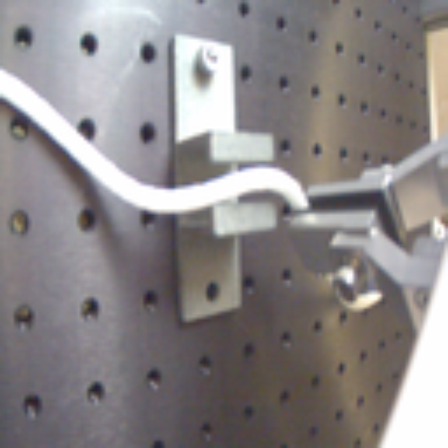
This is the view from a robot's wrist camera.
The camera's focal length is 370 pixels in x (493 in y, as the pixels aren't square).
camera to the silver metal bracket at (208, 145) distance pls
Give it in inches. 4.9 inches.
